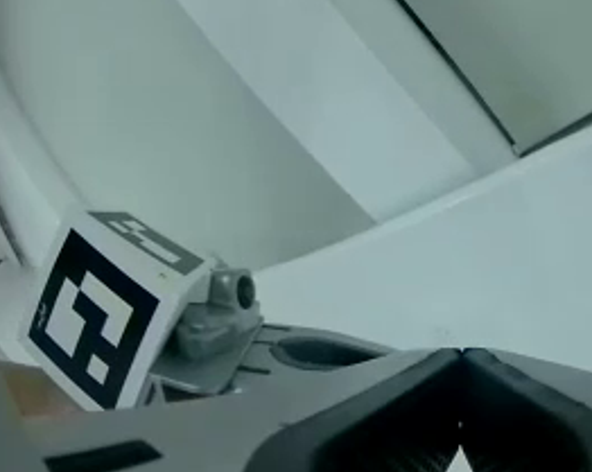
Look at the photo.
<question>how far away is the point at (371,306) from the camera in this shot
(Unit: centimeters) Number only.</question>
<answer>63.4</answer>
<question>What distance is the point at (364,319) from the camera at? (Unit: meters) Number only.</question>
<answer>0.667</answer>
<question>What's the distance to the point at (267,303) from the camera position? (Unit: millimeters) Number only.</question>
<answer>892</answer>
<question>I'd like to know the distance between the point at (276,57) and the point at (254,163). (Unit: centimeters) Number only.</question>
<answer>42.1</answer>
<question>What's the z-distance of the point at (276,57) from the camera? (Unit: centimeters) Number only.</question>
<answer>47.6</answer>
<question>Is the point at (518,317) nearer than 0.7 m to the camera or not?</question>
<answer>Yes.</answer>
